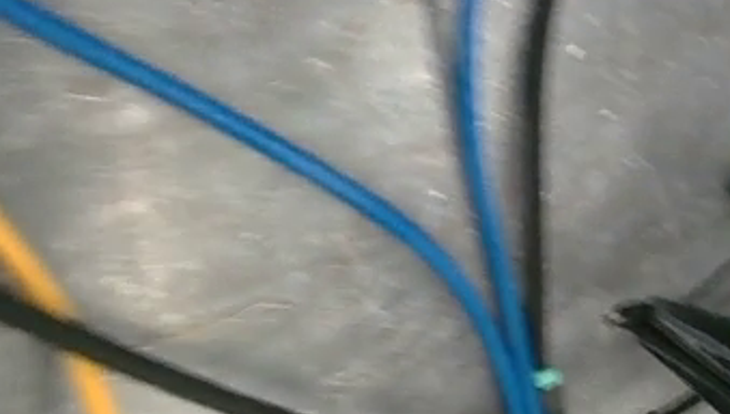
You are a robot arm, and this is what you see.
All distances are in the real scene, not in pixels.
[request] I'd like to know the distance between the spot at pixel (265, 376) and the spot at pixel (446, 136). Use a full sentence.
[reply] The spot at pixel (446, 136) lies at a distance from the spot at pixel (265, 376) of about 8.4 cm.
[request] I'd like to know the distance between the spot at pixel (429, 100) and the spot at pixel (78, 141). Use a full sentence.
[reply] The spot at pixel (78, 141) lies at a distance from the spot at pixel (429, 100) of about 9.4 cm.
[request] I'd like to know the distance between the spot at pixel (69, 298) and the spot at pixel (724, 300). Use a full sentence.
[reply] The spot at pixel (724, 300) lies at a distance from the spot at pixel (69, 298) of about 25.2 cm.
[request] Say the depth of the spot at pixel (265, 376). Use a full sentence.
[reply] Measured from the camera, the spot at pixel (265, 376) is 25.3 cm away.
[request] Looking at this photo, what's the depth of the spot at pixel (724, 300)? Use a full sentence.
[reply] The spot at pixel (724, 300) sits 35.8 cm from the camera.
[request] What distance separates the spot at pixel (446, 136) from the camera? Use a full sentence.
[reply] Relative to the camera, the spot at pixel (446, 136) sits at a depth of 26.8 cm.
